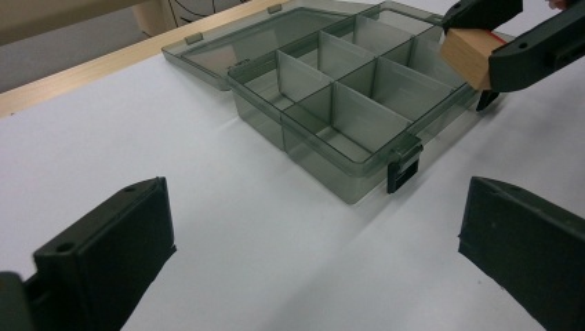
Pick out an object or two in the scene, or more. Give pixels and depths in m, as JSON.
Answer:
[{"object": "block", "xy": [461, 58], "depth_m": 0.147}]

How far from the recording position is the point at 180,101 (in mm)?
274

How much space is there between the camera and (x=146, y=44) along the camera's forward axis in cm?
40.2

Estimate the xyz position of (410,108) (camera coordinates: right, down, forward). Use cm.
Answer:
(9.0, -4.4, 22.7)

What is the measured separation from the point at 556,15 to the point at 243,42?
0.947ft

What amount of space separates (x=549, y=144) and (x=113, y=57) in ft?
1.529

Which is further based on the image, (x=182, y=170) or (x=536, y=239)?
(x=182, y=170)

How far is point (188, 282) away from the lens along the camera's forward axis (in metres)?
0.161

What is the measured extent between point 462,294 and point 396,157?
0.077 meters

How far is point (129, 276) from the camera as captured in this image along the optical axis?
7.2cm

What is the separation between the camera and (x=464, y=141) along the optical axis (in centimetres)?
22.4

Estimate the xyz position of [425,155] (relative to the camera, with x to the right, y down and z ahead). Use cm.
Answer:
(9.6, -0.8, 21.6)

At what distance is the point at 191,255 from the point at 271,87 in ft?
0.500

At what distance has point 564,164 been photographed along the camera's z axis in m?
0.204

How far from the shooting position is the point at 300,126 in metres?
0.178

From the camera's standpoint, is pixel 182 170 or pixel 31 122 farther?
pixel 31 122

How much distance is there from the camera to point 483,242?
0.238 feet

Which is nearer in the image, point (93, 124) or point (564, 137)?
point (564, 137)
